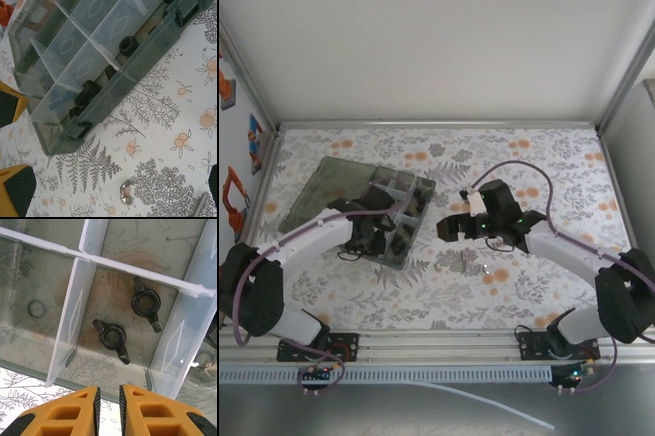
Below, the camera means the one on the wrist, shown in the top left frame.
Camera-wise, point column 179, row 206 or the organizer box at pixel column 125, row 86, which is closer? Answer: It's point column 179, row 206.
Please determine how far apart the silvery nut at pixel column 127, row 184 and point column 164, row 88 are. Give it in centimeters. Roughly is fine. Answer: 12 centimeters
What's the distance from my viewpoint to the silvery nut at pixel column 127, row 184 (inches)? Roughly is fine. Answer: That's 9 inches.
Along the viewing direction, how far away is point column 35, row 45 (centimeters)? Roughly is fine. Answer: The camera is 30 centimeters from point column 35, row 45.
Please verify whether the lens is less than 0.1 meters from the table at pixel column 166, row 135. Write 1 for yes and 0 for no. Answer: 0
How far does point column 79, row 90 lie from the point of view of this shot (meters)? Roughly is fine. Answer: 0.27 meters, roughly.
